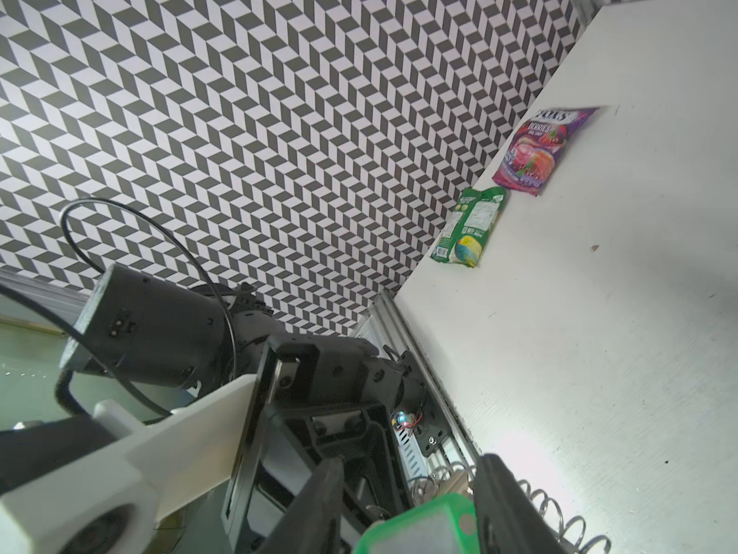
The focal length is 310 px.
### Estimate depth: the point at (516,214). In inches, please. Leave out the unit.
21.5

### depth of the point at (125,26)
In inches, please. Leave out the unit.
17.6

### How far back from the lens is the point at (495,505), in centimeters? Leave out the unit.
7.0

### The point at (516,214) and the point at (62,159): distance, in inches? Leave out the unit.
28.2

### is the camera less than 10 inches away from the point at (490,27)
No.

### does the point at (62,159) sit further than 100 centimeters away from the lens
No.

